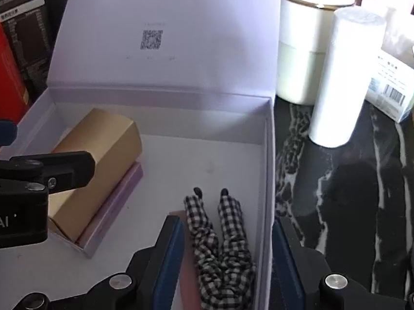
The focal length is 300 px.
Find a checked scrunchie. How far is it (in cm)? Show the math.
Position in the image: (224, 260)
Edge pixels: (194, 256), (248, 247)
Span in pixels = √((248 − 194)² + (256 − 247)²) = 55 px
Real span ≈ 3.6 cm
Distance = focal length × real span ÷ span in pixels = 300 × 3.6 ÷ 55 = 19.6 cm
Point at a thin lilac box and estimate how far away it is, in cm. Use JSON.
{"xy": [113, 207], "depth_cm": 21.9}
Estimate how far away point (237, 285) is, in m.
0.16
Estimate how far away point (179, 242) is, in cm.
10.7
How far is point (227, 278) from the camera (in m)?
0.17
